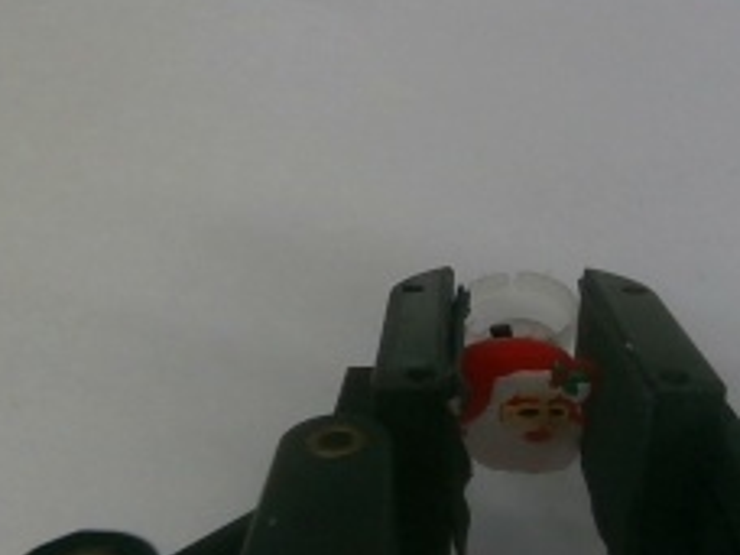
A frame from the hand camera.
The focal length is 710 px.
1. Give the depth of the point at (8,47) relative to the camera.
204 mm
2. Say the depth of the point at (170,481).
141 mm
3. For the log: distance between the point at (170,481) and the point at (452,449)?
82 mm
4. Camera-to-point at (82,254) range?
169 mm
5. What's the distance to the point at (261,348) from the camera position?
153 mm
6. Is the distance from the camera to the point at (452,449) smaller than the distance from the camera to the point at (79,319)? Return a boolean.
True
